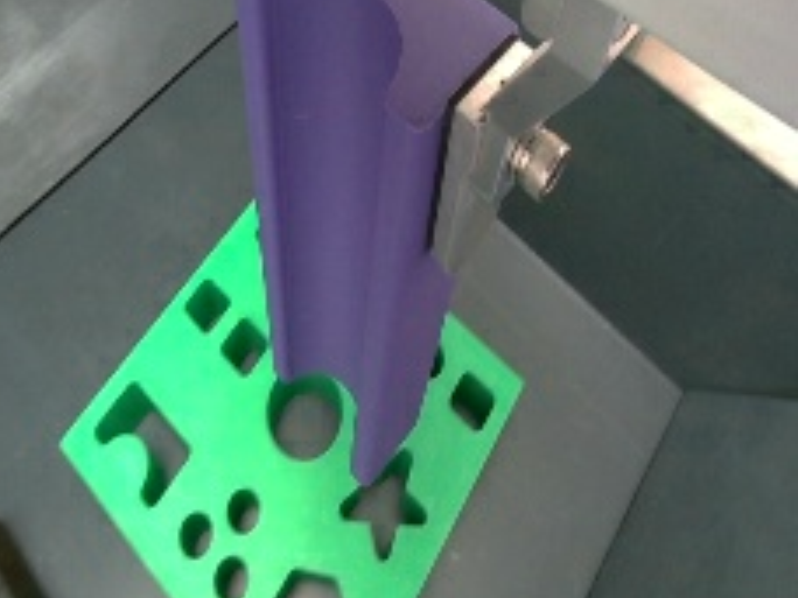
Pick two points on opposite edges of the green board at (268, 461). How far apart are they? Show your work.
Physical size ≈ 24.0 cm
Edge pixels: (112, 378), (439, 553)
Apparent size = sqrt((439 - 112)^2 + (553 - 378)^2) = 371 px
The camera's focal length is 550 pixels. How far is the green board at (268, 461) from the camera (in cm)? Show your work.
Depth = focal length * physical size / apparent size = 550 * 24.0 / 371 = 35.6 cm
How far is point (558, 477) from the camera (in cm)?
41.0
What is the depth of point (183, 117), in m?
0.538
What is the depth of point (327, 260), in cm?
20.5
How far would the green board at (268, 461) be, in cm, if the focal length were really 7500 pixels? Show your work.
Depth = focal length * physical size / apparent size = 7500 * 24.0 / 371 = 485.2 cm
